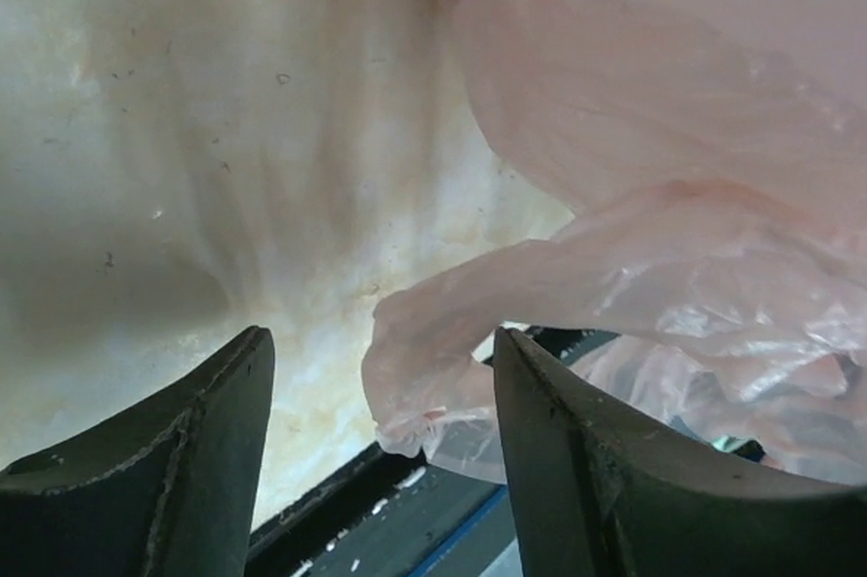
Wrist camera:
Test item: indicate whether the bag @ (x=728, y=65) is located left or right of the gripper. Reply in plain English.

Easy: right.

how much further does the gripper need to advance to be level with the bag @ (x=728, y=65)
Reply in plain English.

The bag @ (x=728, y=65): 19 mm.

